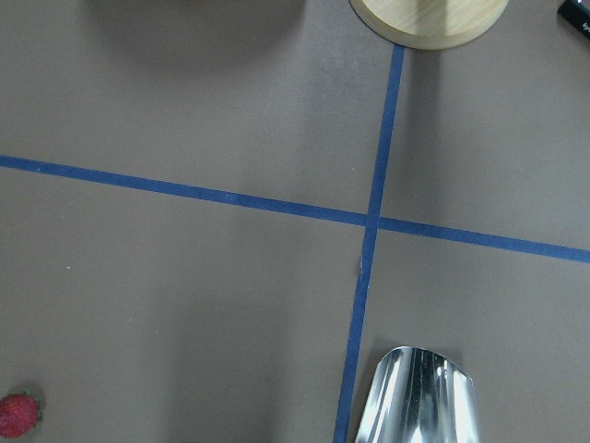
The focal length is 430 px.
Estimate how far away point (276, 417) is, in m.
0.332
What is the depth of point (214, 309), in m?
0.344
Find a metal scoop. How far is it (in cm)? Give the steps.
Position in the image: (419, 397)
Edges: (368, 394), (474, 394)
Apparent size = 474 − 368 = 106 px
Physical size ≈ 8.0 cm
Distance = focal length × physical size ÷ apparent size = 430 × 8.0 ÷ 106 = 32.5 cm
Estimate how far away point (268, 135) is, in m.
0.363
